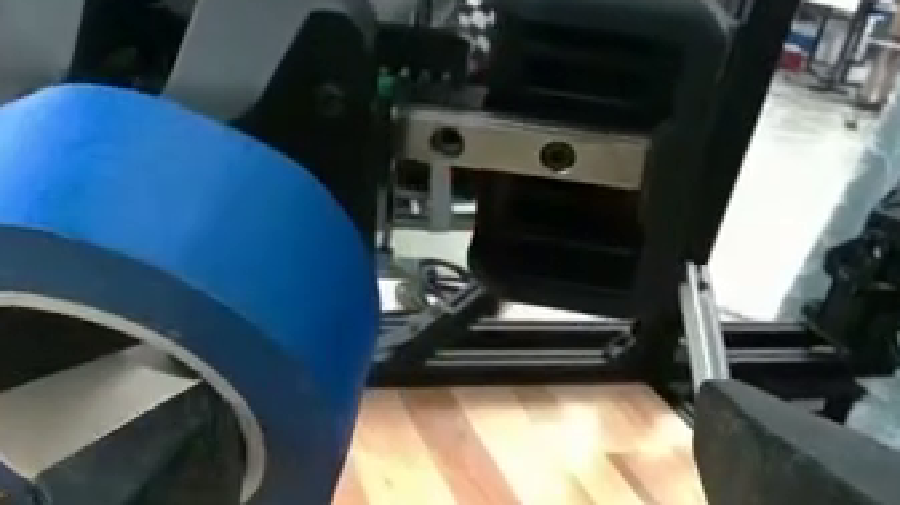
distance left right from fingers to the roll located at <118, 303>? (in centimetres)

Left by 4.0 centimetres.

